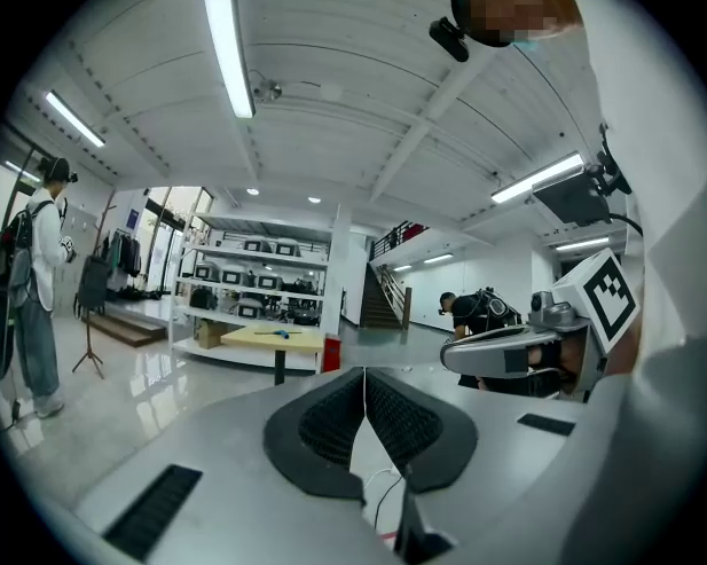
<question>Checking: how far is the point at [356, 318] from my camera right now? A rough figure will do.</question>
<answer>4.69 m.</answer>
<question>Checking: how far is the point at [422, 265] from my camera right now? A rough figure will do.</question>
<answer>6.45 m.</answer>
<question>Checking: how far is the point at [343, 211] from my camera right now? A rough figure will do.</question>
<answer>2.61 m.</answer>
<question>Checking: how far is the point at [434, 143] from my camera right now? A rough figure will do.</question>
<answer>1.59 m.</answer>
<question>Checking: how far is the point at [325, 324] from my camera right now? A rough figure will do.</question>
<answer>2.38 m.</answer>
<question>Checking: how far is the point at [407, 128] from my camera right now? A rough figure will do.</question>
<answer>1.48 m.</answer>
